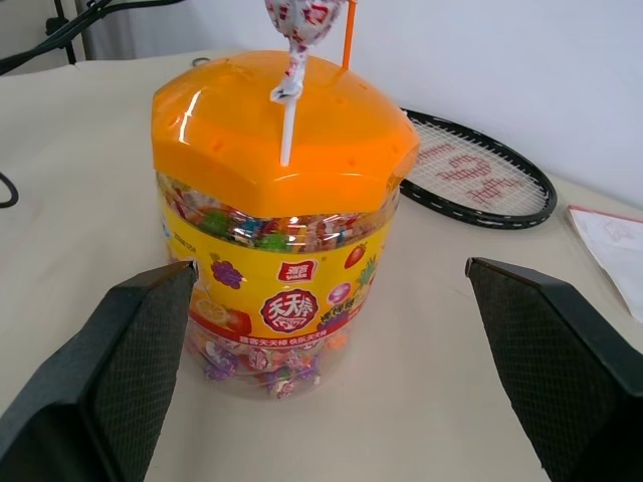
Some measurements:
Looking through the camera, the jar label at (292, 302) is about 0.22 metres away.
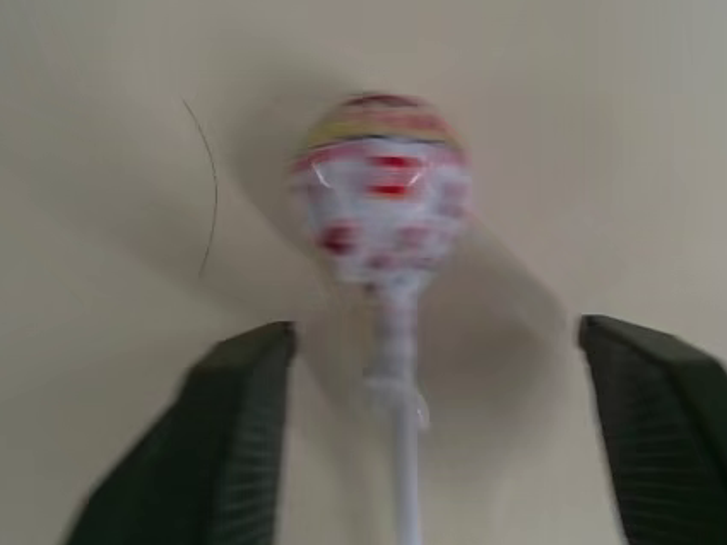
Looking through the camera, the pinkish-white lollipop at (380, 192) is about 0.09 metres away.
